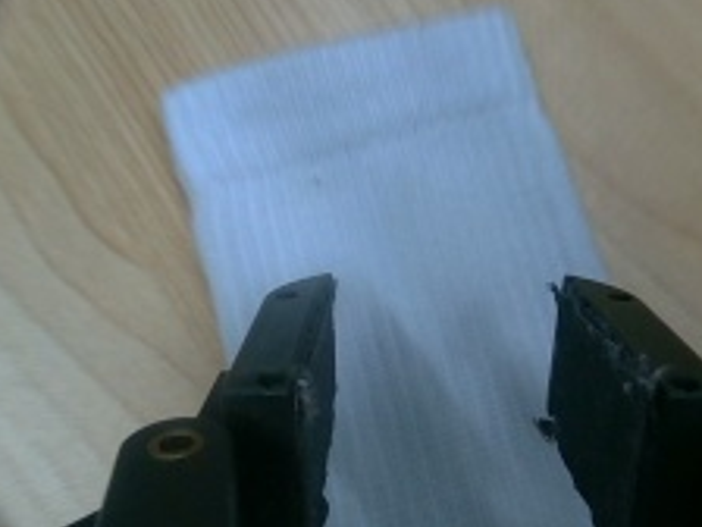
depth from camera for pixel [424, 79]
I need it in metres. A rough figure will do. 0.14 metres.
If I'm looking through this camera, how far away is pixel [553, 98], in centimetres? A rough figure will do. 14 centimetres.
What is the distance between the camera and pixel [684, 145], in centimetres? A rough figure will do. 14 centimetres.
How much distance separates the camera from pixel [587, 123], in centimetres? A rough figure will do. 14 centimetres.
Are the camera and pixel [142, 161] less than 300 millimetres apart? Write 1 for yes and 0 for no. 1
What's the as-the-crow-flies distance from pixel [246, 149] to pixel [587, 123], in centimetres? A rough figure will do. 7 centimetres.
